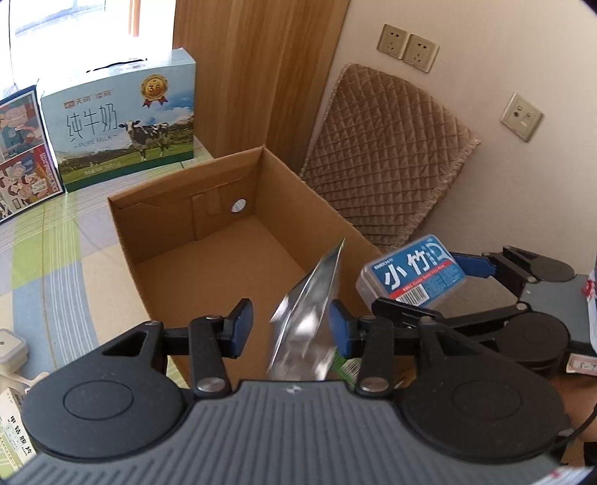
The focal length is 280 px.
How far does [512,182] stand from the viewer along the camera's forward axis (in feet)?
1.63

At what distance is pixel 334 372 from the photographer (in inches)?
10.38

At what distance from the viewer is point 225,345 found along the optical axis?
9.7 centimetres

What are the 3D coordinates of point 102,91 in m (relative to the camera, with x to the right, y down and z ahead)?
(-0.300, -0.229, 0.315)

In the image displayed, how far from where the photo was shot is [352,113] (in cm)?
70.9

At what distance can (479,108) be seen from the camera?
1.607 feet

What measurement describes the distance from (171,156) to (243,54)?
31.5 cm

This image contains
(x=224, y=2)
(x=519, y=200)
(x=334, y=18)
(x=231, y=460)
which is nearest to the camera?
(x=231, y=460)

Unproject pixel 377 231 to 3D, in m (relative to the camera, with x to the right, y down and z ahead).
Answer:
(0.238, -0.018, 0.762)

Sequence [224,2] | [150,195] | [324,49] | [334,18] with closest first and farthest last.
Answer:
[150,195] → [224,2] → [334,18] → [324,49]

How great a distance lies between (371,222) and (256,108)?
45.6cm

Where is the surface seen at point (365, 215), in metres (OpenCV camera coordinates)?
(0.208, -0.063, 0.783)

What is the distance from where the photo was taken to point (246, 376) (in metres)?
0.29

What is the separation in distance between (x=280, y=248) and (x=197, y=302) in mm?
148

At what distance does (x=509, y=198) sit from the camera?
518mm

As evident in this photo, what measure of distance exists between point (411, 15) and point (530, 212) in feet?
1.87

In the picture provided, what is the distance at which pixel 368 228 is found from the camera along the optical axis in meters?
0.79

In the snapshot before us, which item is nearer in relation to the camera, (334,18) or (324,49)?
(334,18)

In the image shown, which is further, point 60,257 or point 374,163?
point 374,163

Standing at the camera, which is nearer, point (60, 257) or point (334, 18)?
point (60, 257)

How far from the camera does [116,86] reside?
325 millimetres

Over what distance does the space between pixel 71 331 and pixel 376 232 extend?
0.74 m

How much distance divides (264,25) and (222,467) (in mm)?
736
